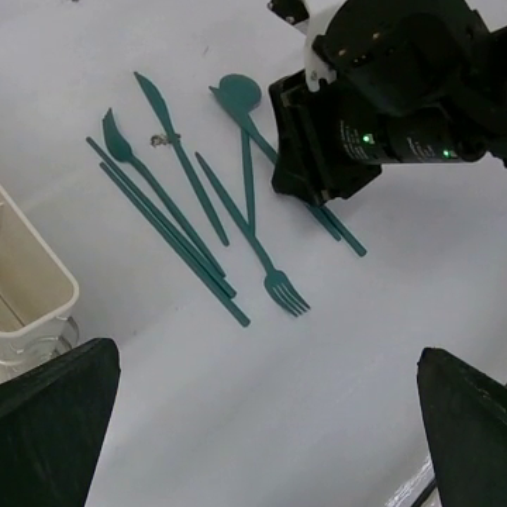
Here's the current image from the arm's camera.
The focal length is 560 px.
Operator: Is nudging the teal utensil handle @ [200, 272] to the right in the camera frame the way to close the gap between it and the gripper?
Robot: yes
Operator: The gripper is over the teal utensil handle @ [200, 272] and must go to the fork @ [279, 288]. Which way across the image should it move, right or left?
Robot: right
